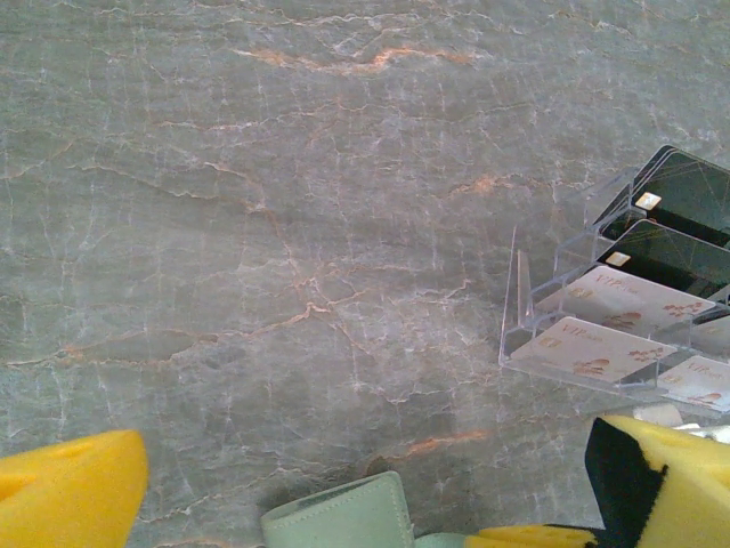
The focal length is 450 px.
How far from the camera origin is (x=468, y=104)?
1.075 feet

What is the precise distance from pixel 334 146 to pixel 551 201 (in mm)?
168

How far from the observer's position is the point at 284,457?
24.5cm

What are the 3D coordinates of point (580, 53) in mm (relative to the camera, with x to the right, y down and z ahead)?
(185, -186, 373)

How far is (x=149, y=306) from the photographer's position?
0.239 metres

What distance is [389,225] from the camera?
0.952 feet

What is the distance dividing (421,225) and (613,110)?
21.4cm

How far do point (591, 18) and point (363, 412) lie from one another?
382mm

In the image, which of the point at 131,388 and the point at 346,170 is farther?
the point at 346,170

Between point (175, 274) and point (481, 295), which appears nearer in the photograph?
point (175, 274)

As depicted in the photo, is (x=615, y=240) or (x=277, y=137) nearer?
(x=615, y=240)

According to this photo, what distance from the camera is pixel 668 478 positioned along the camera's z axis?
7.0 cm

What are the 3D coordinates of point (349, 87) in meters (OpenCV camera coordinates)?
(-0.007, -0.126, 0.300)

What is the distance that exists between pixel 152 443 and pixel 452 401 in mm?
172

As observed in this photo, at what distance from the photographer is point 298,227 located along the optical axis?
0.891 feet

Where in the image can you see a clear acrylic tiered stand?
[517,298]

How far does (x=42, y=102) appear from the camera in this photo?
0.242m

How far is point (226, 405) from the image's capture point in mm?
241
